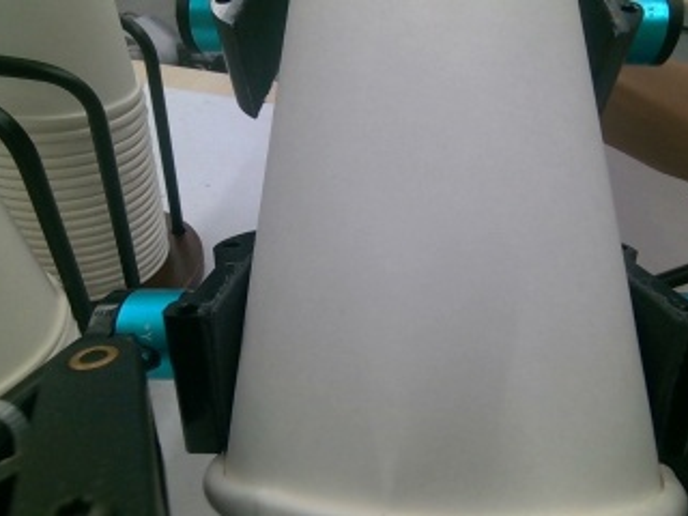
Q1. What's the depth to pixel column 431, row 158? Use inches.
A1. About 2.8 in.

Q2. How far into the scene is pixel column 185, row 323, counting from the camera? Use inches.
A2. About 2.9 in.

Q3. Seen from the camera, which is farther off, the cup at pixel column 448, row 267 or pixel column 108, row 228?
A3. Pixel column 108, row 228.

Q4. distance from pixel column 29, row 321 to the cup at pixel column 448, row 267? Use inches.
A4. About 5.7 in.

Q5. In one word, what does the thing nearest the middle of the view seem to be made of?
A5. Paper

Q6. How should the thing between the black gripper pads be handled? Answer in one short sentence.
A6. Squeeze it gently from both sides so its thin wall doesn't get crushed.

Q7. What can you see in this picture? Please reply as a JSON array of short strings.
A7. ["upside-down white cup", "stacks of white cups", "dark wire rack", "black gripper fingers with bright blue parts", "white tabletop surface", "brown object at the right edge"]

